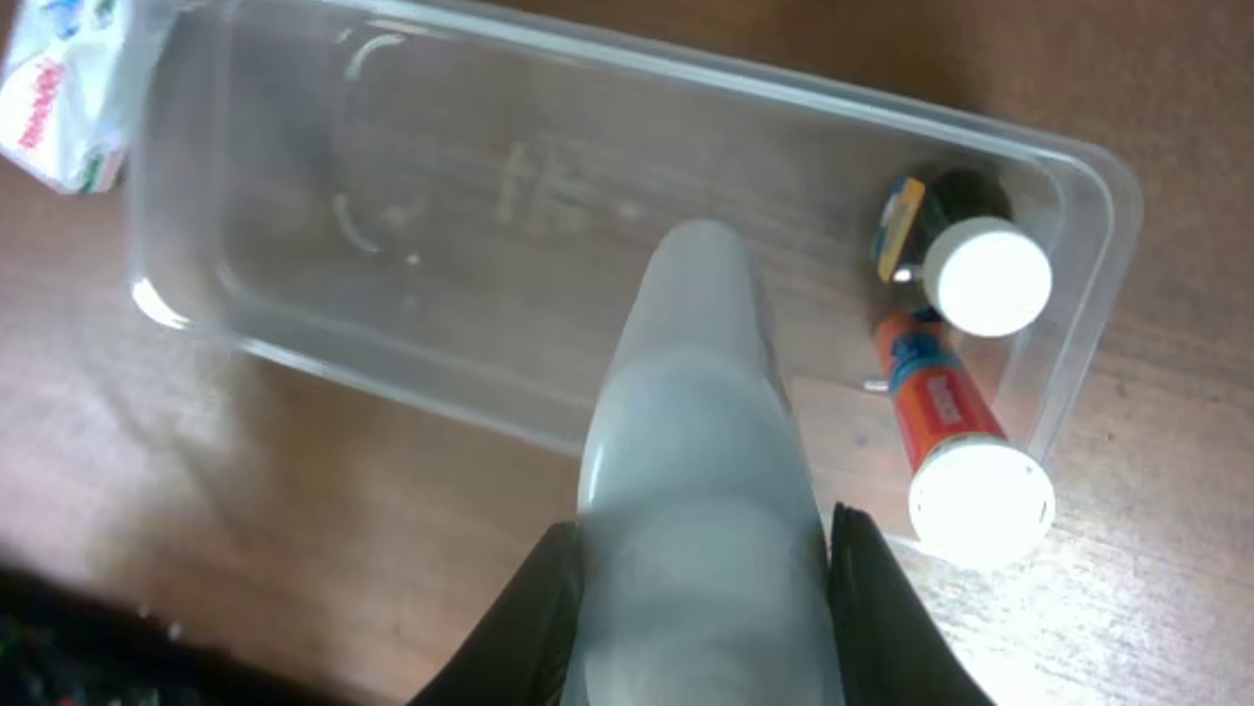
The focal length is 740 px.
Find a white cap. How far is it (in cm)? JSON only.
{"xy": [985, 268], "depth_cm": 19.4}
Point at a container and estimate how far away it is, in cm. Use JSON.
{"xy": [428, 158], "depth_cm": 34.1}
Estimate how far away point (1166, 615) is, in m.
0.326
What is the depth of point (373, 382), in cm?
26.3
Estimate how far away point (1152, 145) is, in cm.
28.3
